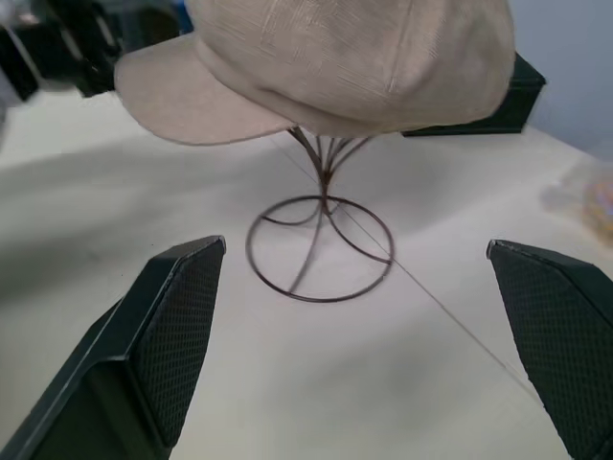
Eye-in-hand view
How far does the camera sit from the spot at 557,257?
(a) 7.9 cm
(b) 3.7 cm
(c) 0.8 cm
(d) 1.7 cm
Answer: (a)
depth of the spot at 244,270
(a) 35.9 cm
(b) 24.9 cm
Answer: (a)
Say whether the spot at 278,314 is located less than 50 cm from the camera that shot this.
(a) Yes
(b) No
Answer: (a)
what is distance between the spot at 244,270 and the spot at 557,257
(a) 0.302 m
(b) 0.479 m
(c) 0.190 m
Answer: (a)
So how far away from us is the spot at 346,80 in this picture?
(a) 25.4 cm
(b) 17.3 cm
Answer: (b)
